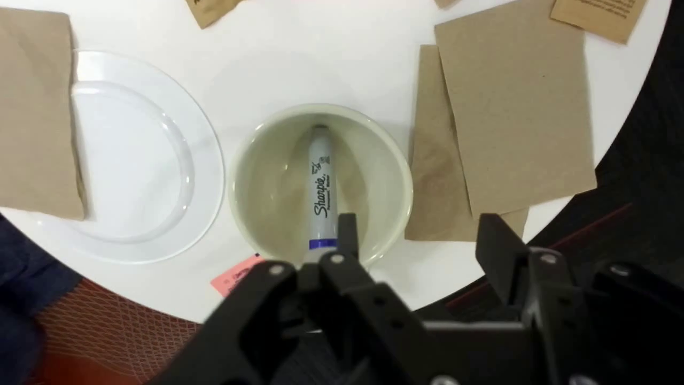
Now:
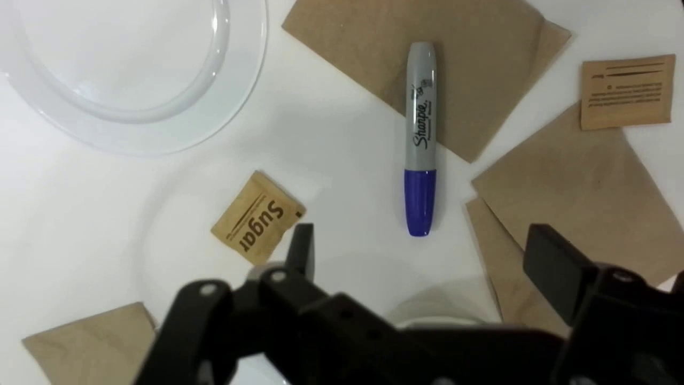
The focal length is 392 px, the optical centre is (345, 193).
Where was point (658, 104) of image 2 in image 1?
[623, 22]
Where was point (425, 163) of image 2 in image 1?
out of view
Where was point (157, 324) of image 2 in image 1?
[77, 46]
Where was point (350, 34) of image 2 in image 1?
out of view
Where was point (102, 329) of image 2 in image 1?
[17, 25]
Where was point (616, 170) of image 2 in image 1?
[562, 71]
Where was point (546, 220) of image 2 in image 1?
[485, 95]
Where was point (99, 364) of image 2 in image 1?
[1, 63]
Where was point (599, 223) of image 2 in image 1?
[527, 118]
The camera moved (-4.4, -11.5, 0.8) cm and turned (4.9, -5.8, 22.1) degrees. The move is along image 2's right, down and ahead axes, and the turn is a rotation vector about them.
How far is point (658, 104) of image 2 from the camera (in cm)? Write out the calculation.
Same point in image 1: (623, 22)
Lens distortion: small
Corrected for the turn = (623, 22) rotated by (-4.9, 5.8, -22.1) degrees = (588, -51)
Shift in y = -51 - 104 = -155 px
Pixels from centre = -51 - 193 = -244 px
Depth = (focal length * move down - pixels from centre * move ahead) / shift = (392 * (-11.5) - (-244) * 0.8) / (-155) = (-4508 - (-195.2)) / (-155) = -4312.8 / (-155) = 27.8 cm
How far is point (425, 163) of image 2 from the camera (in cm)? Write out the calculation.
Same point in image 1: out of view, so can't triangulate
Depth by eye ≈ 27.6 cm
